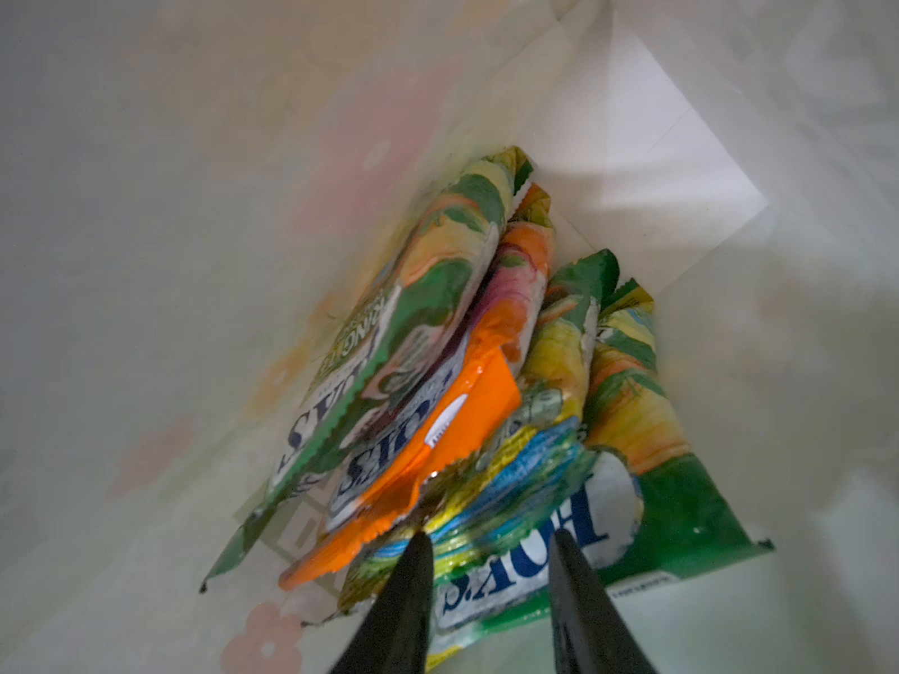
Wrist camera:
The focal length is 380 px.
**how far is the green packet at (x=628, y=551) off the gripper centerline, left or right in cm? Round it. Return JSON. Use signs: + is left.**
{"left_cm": -4}

